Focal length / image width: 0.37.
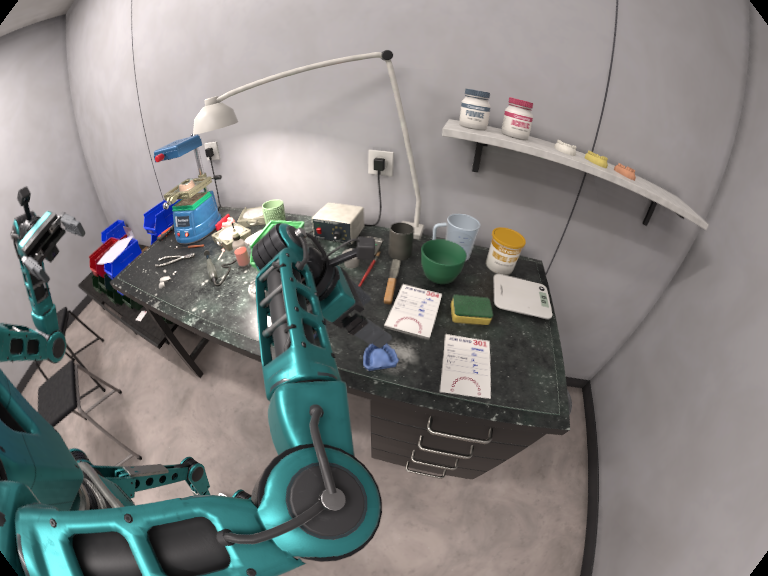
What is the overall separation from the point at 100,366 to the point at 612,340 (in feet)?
10.070

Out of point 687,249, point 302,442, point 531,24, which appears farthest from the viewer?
point 687,249

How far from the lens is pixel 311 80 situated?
0.705 metres

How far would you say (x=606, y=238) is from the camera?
0.754 meters

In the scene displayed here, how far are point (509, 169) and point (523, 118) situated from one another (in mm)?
229

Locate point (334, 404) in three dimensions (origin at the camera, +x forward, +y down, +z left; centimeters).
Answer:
(20.4, 9.1, 3.9)

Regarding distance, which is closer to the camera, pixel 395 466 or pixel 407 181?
pixel 407 181

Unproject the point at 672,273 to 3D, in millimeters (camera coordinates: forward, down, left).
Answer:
(704, -59, -1170)

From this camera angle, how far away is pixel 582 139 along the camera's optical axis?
595mm

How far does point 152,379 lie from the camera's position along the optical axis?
1.200m

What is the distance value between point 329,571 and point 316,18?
190.5 centimetres

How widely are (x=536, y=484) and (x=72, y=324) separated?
3555 mm

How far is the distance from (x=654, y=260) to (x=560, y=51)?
81.5 cm

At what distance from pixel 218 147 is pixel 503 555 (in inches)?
81.84

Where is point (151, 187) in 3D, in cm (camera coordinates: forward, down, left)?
(121.0, -60.9, 140.8)

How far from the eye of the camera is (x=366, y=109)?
0.740 meters

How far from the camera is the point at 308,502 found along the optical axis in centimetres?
12.8

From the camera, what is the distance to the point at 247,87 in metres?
0.523

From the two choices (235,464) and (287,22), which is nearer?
(287,22)

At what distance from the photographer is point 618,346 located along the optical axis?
1.021 metres

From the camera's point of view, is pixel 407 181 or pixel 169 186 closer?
pixel 407 181

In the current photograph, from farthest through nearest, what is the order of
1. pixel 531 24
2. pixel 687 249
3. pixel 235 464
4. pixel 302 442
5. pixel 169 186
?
pixel 169 186 → pixel 235 464 → pixel 687 249 → pixel 531 24 → pixel 302 442

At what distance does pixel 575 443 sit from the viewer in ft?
3.406
